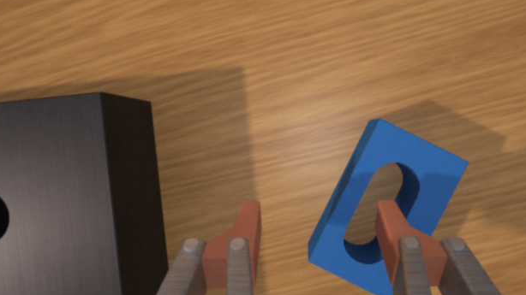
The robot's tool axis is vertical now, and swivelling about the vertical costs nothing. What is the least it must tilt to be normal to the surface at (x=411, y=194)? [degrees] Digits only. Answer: 90
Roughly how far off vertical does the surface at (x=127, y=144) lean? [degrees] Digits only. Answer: 0
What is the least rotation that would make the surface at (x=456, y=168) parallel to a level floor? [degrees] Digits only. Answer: 0
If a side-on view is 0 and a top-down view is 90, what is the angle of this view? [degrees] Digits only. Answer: 83
